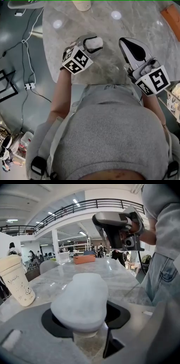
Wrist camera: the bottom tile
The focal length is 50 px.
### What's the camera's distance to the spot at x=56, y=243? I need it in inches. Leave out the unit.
101.8

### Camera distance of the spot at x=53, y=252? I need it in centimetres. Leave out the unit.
541.3

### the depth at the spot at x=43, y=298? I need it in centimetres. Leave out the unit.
15.4

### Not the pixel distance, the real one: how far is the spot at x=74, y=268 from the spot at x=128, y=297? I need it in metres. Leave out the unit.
0.415

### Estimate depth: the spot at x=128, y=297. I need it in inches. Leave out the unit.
6.6

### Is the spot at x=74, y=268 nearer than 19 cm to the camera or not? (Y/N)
N

